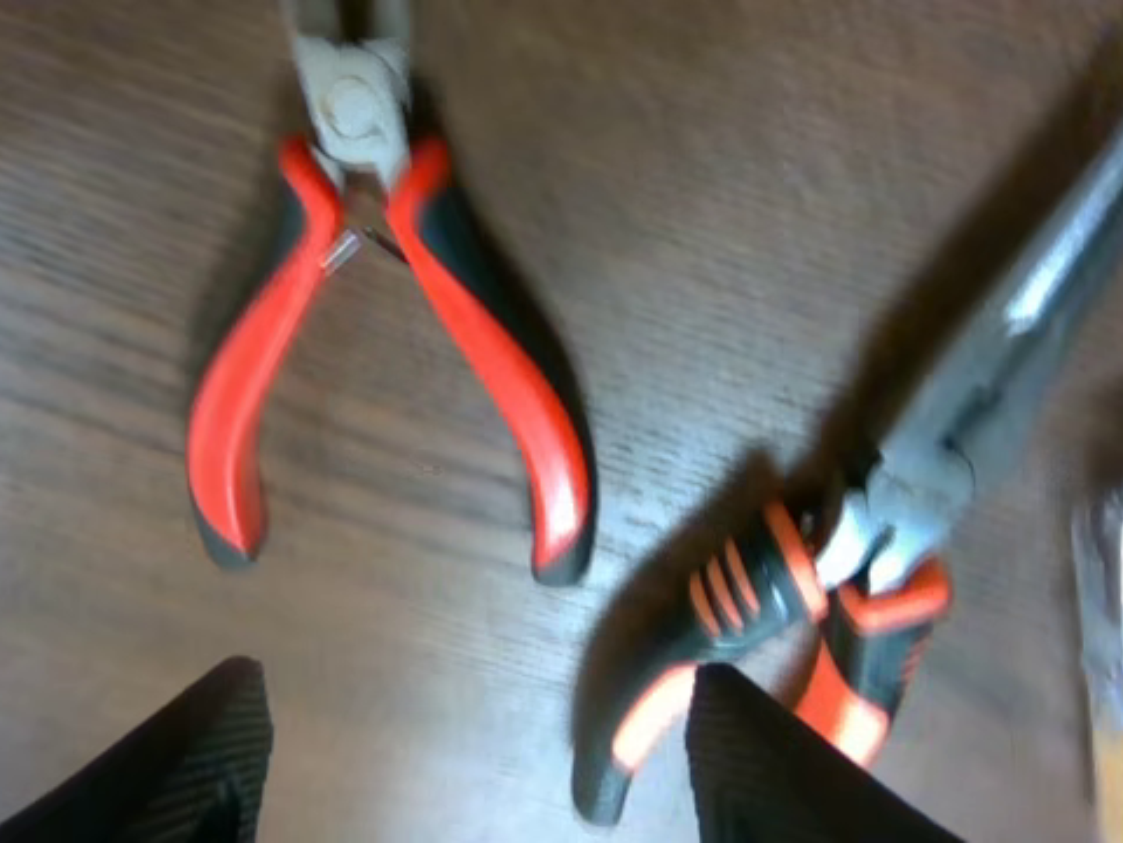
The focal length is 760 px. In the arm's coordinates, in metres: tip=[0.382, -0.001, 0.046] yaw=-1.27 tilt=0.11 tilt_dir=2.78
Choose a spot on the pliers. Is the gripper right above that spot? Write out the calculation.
Pliers: at (352, 71)
Where the gripper would land: (499, 457)
Gap right in the image ≈ -0.020 m
Gap up in the image ≈ 0.067 m
Image right, in the arm's axes = (cos(yaw), sin(yaw)) = (cos(-1.27), sin(-1.27)) = (0.296, -0.955)
Image up, in the arm's axes = (-sin(yaw), cos(yaw)) = (0.955, 0.296)
Move = gap right × image right + gap up × image up = -0.020 × (0.296, -0.955) + 0.067 × (0.955, 0.296) = (0.058, 0.039) m
Goal = tip + move = (0.382, -0.001) + (0.058, 0.039) = (0.440, 0.038) m
Distance to move = √(0.058² + 0.039²) = 0.070 m
Lined up (within 0.02 m)? 0.070 ≥ 0.02, so no
